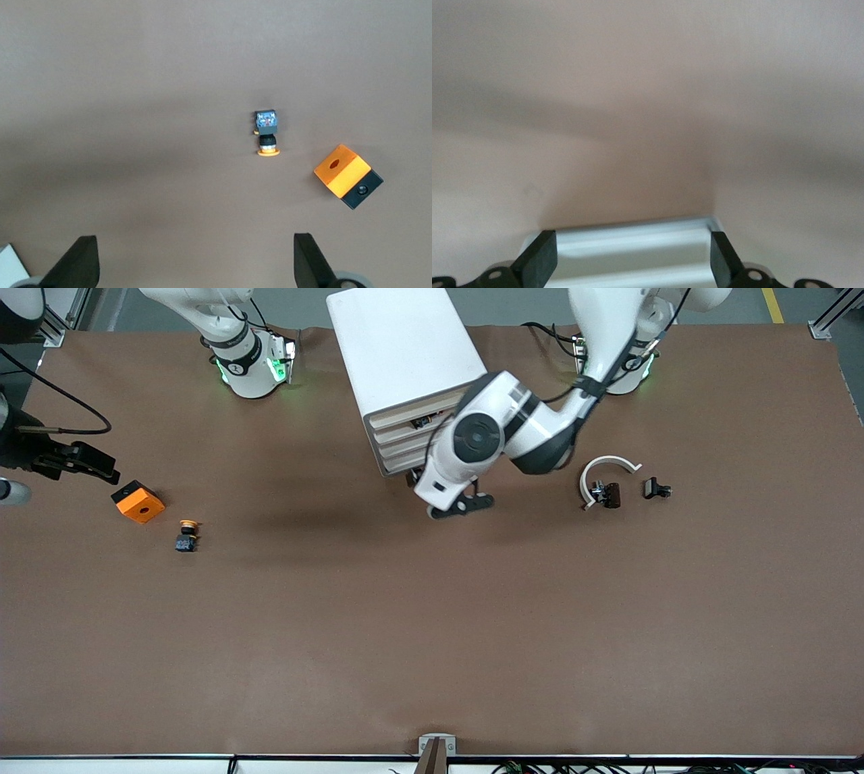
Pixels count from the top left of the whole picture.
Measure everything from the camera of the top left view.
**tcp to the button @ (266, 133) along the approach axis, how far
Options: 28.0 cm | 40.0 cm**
40.0 cm

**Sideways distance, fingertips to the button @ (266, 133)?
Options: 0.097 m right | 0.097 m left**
0.097 m right

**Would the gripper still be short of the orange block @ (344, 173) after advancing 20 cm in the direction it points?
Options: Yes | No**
Yes

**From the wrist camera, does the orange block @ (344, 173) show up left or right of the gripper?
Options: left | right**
right

